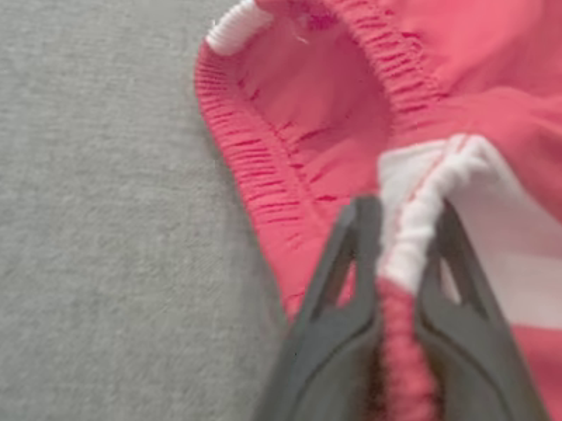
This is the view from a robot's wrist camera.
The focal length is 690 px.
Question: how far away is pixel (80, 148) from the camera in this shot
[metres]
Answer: Its depth is about 0.197 metres.

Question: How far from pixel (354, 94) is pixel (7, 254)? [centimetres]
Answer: Close to 9.4 centimetres.

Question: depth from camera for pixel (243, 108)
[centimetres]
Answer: About 20.0 centimetres from the camera.

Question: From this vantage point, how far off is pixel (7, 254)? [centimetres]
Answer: Around 17.8 centimetres.

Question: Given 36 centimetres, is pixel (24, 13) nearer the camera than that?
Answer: Yep.

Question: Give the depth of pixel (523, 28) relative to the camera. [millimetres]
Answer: Maybe 205 millimetres.

